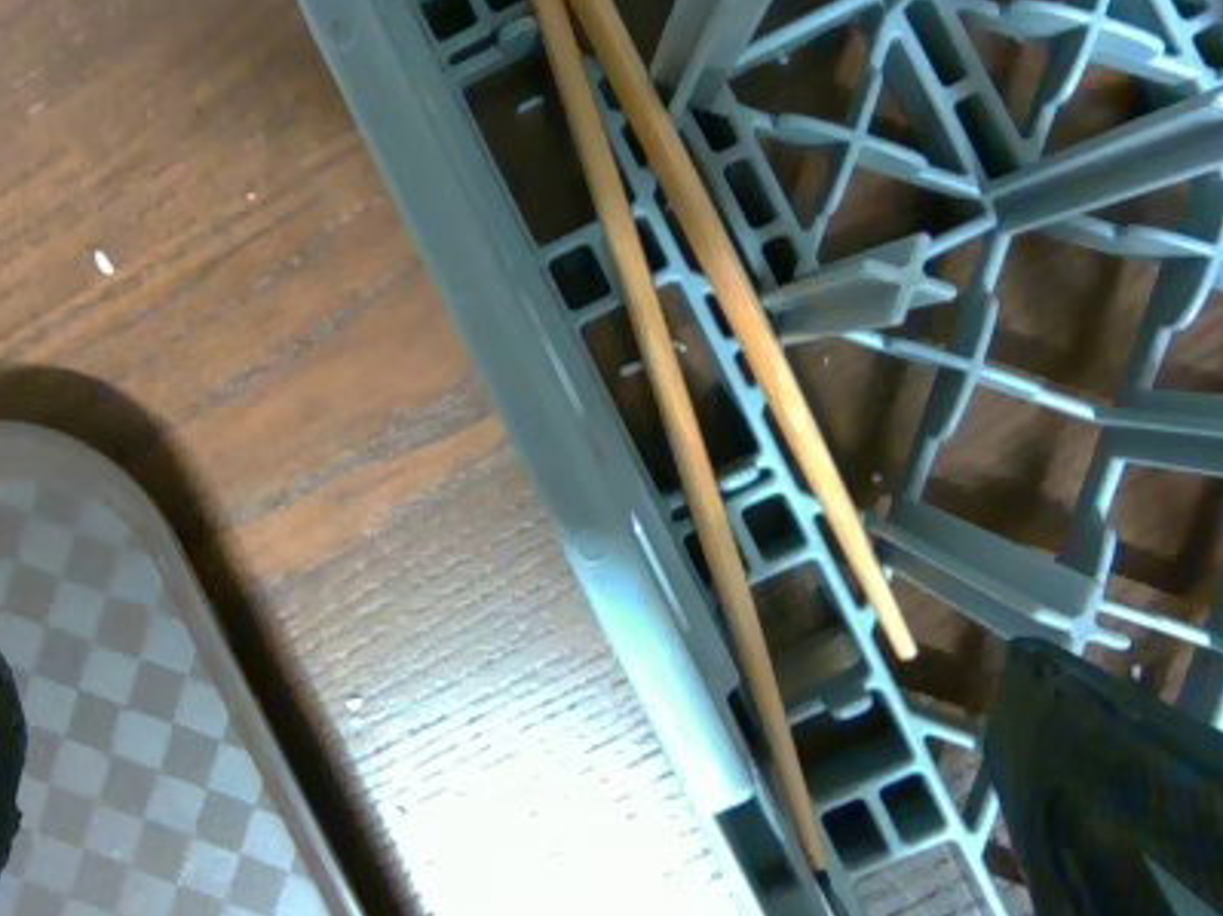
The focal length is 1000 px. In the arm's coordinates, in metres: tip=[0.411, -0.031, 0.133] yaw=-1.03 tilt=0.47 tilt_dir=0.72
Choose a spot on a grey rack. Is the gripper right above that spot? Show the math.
Grey rack: pixel (1221, 114)
Where the gripper would land: (538, 535)
Error right in the image ≈ 0.109 m
Error up in the image ≈ 0.077 m
Image right, in the arm's axes = (cos(yaw), sin(yaw)) = (cos(-1.03), sin(-1.03)) = (0.515, -0.857)
Image up, in the arm's axes = (-sin(yaw), cos(yaw)) = (0.857, 0.515)
Move = error right × image right + error up × image up = 0.109 × (0.515, -0.857) + 0.077 × (0.857, 0.515) = (0.122, -0.054) m
New position = tip + move = (0.411, -0.031) + (0.122, -0.054) = (0.533, -0.085) m
Distance to move = √(0.122² + (-0.054)²) = 0.133 m
Lined up (within 0.02 m)? 0.133 ≥ 0.02, so no
